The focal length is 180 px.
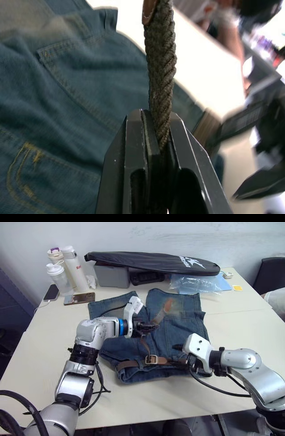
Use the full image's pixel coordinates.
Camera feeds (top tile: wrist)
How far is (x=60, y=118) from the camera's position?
0.590 feet

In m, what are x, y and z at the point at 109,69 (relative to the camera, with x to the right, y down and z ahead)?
(-0.045, -0.054, 0.256)

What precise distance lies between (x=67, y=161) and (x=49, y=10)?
0.243 metres

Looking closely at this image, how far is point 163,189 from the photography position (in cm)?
6.3

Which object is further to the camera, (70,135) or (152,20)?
(70,135)

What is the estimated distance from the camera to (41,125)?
167mm

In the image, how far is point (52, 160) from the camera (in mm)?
156

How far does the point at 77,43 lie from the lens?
24.8cm

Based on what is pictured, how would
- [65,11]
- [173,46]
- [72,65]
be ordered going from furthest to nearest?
1. [65,11]
2. [72,65]
3. [173,46]

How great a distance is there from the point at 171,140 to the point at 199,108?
251 mm

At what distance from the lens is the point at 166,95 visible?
69 mm

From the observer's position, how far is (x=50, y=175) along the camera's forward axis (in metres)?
0.149

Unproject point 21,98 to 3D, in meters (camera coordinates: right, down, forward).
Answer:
(-0.117, -0.008, 0.171)

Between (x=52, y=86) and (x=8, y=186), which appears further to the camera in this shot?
(x=52, y=86)

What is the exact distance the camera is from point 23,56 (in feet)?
0.637

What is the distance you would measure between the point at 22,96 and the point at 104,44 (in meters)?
0.149

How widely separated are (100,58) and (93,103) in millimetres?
76
